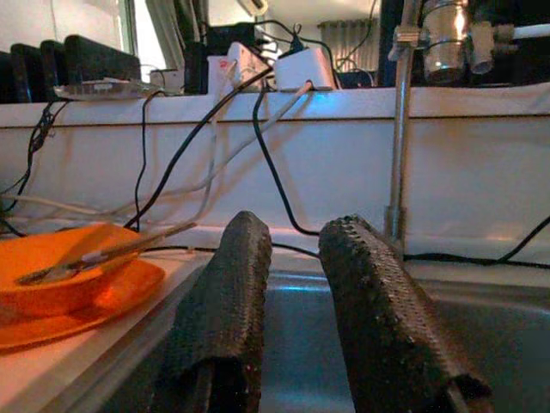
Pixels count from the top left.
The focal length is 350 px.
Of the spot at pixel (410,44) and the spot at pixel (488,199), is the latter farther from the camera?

yes

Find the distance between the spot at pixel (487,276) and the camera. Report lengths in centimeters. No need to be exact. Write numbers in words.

forty-three centimetres

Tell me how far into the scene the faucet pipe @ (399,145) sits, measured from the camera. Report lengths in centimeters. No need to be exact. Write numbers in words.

forty-one centimetres

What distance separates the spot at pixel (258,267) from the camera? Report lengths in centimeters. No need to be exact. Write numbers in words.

eight centimetres

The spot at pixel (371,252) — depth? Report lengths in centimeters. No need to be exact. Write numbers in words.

eight centimetres

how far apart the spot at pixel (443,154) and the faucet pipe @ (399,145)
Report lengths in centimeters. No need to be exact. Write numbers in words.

eight centimetres

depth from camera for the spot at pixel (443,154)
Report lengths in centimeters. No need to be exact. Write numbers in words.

forty-five centimetres

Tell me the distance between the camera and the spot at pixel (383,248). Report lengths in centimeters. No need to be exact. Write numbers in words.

eight centimetres

